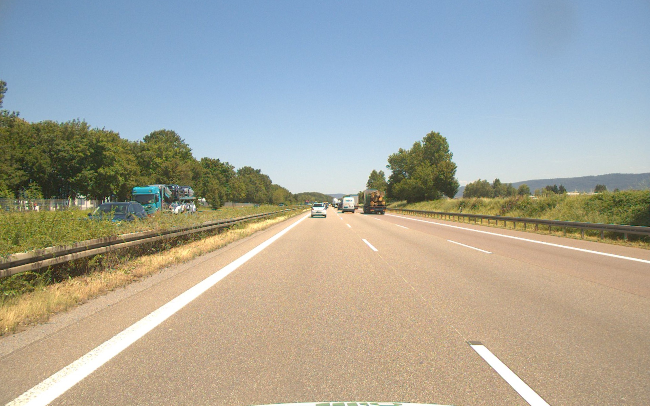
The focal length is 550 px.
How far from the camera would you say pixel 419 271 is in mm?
12423

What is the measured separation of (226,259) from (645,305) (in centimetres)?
1000

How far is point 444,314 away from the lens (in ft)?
25.0

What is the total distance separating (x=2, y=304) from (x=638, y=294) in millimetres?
10004

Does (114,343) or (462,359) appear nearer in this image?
(462,359)

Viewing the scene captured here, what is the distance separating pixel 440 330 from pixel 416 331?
0.32 metres

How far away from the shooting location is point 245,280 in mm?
10809

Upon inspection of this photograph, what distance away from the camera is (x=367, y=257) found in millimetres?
15474

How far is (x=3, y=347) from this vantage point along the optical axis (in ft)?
19.4

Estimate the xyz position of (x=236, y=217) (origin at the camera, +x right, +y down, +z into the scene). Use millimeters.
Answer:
(-4946, 901, 28947)

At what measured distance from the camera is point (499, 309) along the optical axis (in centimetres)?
804

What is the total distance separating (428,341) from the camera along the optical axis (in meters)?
6.11

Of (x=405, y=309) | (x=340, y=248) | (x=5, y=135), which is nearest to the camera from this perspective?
(x=405, y=309)

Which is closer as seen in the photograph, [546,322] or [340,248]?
[546,322]

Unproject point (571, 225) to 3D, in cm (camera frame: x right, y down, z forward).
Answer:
(1251, 128, 2839)

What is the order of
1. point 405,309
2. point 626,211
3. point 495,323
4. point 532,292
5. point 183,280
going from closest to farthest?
point 495,323 < point 405,309 < point 532,292 < point 183,280 < point 626,211

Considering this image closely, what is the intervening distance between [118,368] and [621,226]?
2356cm

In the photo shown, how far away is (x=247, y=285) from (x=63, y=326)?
3.71 m

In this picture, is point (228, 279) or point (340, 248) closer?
point (228, 279)

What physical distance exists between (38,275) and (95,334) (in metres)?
3.20

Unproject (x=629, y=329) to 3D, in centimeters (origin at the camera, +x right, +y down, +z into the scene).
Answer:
(377, 155, 688)

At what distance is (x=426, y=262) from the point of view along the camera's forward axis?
1435cm

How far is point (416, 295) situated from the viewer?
916cm
